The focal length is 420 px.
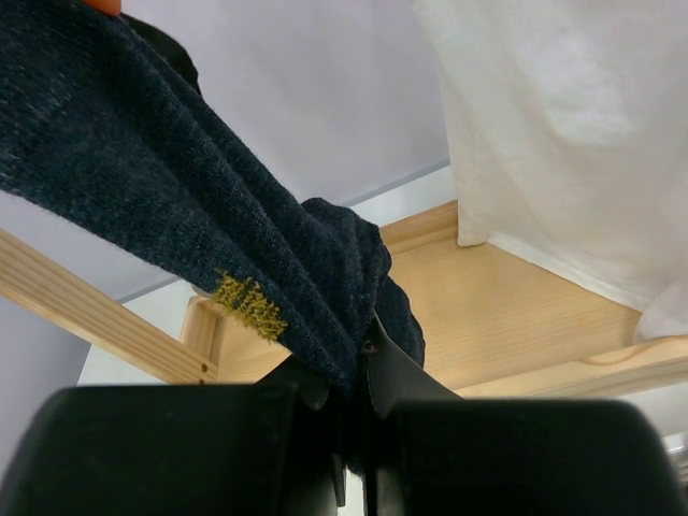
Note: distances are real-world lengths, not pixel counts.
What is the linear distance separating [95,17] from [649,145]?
291 millimetres

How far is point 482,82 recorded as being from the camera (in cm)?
30.4

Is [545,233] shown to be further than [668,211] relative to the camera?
Yes

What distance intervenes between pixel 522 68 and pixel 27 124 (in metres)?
0.29

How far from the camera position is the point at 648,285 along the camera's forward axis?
356mm

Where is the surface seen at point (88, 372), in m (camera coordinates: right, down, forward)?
(-0.432, 0.188, 0.688)

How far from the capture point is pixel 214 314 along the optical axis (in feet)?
1.99

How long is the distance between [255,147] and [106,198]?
1.843 feet

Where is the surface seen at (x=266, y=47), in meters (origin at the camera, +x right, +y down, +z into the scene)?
(-0.101, -0.255, 0.504)

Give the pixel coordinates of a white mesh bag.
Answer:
(558, 129)

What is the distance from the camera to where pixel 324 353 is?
0.09m

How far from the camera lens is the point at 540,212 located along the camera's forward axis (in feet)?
1.26

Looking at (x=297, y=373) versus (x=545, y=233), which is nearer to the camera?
(x=297, y=373)

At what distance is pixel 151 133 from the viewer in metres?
0.08

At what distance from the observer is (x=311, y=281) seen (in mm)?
97

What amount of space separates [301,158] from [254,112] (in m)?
0.09

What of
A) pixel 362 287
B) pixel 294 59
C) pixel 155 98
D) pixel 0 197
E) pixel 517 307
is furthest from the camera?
pixel 0 197

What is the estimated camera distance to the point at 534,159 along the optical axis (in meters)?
0.33
